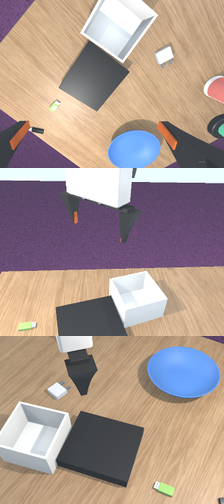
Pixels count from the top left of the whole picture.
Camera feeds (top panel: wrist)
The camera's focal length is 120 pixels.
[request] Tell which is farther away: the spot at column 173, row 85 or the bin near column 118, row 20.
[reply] My answer is the spot at column 173, row 85.
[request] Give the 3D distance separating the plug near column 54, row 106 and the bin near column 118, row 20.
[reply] Roughly 29.4 cm in a straight line.
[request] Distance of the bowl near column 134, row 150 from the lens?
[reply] Looks like 45.4 cm.
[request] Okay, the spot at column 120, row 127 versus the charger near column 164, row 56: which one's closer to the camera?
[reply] The charger near column 164, row 56, I think.
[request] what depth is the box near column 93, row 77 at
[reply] 32.0 cm from the camera.
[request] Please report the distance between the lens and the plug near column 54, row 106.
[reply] The depth is 35.1 cm.
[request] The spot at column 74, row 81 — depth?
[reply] 31.6 cm, roughly.
